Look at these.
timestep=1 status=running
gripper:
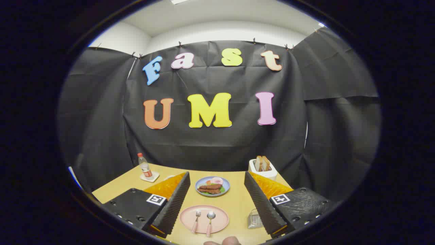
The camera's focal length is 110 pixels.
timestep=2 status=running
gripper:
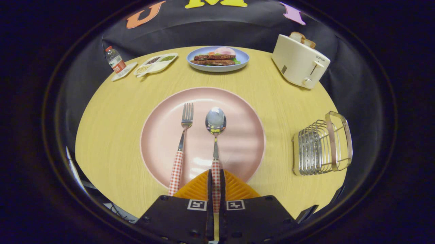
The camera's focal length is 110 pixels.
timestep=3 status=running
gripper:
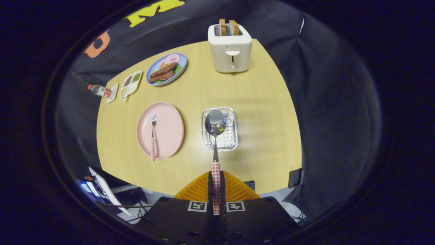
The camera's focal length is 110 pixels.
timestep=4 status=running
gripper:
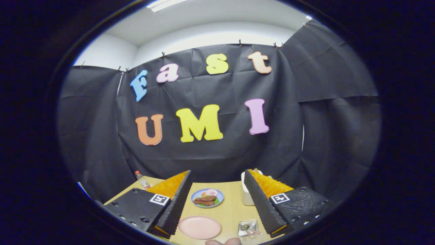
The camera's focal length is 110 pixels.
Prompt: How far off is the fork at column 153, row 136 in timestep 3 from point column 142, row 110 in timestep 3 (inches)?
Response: Approximately 5.9 inches.

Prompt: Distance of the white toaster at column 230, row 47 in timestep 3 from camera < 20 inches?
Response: Yes.

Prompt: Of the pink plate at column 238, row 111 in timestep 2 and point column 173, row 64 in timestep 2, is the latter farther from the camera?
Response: Yes.

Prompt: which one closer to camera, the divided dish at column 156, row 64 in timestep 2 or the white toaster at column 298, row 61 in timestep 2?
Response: The white toaster.

